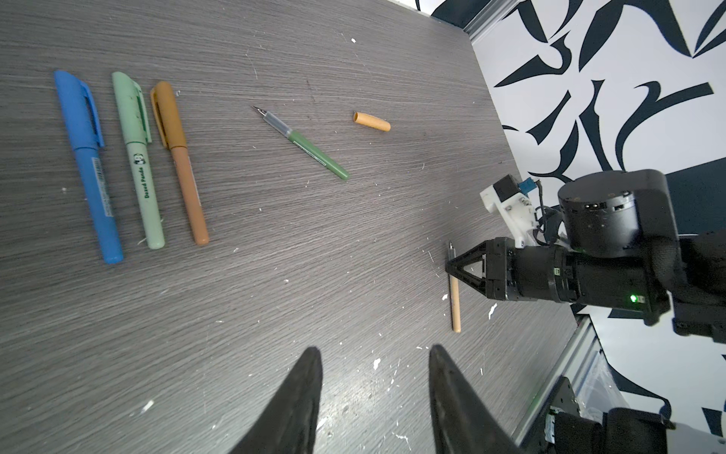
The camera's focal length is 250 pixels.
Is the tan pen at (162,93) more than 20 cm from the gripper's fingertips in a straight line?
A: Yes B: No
A
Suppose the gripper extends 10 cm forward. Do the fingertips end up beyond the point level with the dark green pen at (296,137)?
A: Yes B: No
B
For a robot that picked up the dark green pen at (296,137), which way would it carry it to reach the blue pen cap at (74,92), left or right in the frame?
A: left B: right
A
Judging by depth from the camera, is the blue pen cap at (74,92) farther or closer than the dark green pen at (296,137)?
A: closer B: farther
A
